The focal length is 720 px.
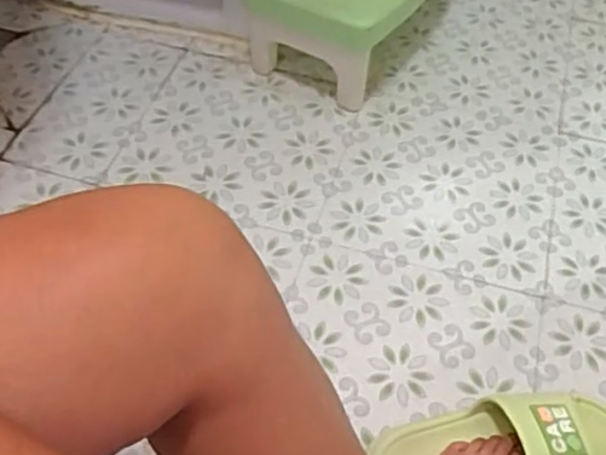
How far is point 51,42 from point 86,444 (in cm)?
96.2

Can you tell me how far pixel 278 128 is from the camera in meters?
1.066

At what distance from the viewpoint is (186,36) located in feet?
3.878

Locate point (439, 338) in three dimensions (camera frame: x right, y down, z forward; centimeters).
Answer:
(16.3, 13.0, 85.3)

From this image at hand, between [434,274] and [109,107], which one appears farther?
[109,107]

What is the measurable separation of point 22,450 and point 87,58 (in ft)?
3.140

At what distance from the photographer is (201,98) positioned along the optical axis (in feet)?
3.617

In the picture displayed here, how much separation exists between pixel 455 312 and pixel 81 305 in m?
0.602

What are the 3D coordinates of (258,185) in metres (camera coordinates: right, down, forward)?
(-0.060, -0.058, 0.993)

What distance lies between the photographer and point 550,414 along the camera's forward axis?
715 mm

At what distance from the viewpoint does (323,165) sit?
1.017m

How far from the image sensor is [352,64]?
1083 millimetres

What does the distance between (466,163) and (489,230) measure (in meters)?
0.121

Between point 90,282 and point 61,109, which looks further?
point 61,109

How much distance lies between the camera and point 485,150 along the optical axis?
1043 mm

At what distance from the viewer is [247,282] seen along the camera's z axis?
40.9 centimetres

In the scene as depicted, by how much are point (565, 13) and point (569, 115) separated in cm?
27.7

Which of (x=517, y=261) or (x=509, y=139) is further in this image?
(x=509, y=139)

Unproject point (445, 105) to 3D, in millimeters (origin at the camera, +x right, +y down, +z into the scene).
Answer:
(224, -190, 1099)

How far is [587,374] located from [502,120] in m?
0.422

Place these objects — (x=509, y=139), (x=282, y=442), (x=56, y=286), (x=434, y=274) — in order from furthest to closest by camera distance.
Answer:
(x=509, y=139) > (x=434, y=274) > (x=282, y=442) > (x=56, y=286)

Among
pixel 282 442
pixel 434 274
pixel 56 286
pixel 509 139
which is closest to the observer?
pixel 56 286

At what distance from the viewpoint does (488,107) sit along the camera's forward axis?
3.597 feet
